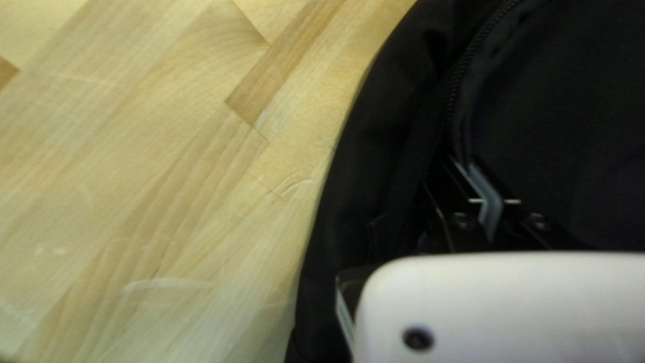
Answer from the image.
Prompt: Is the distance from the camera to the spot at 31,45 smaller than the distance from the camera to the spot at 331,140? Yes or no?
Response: Yes.

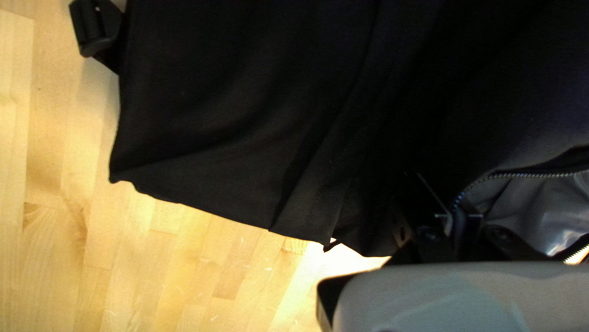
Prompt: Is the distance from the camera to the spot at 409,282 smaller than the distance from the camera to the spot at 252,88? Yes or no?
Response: Yes.

